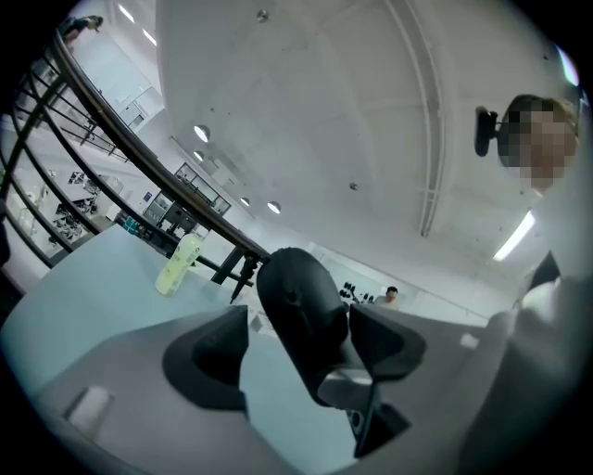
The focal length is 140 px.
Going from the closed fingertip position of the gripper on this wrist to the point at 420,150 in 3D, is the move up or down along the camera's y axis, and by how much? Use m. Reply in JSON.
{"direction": "up", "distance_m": 1.530}

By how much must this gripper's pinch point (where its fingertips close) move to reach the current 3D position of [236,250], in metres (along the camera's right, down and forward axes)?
(-0.372, 0.019, 0.642)

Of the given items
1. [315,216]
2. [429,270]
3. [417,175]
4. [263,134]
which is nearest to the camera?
[417,175]

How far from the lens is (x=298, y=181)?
4519 mm

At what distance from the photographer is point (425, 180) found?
2.049 metres

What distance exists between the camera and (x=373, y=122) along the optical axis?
1.866m

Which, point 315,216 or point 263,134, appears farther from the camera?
point 315,216

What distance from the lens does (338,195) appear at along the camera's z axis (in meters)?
4.087

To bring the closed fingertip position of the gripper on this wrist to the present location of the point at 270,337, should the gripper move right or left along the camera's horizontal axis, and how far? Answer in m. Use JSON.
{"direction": "left", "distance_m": 0.136}

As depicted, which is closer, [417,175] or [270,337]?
[270,337]

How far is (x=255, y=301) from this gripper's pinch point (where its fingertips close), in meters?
0.403

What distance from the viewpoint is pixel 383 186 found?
287.5cm

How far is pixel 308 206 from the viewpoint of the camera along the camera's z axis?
540.0cm

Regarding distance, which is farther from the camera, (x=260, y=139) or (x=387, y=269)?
(x=260, y=139)

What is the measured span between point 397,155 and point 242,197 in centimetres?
664.4

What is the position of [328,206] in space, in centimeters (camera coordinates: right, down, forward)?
(98.4, -110.0, 485.1)

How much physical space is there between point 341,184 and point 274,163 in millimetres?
2373

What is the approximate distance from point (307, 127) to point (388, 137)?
5.859 ft

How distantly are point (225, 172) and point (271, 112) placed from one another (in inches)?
148.99

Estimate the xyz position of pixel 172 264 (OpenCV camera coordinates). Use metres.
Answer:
(-0.338, 0.073, 0.290)

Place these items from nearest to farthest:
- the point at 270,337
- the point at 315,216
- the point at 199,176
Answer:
the point at 270,337
the point at 315,216
the point at 199,176

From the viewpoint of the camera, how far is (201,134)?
2.597 meters

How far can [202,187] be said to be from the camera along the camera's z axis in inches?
234.01

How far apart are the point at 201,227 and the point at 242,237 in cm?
768.6

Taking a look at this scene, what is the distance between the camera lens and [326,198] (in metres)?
4.534

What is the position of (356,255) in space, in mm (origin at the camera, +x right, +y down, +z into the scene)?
(1503, 497, 3624)

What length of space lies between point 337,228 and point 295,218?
1.939 metres
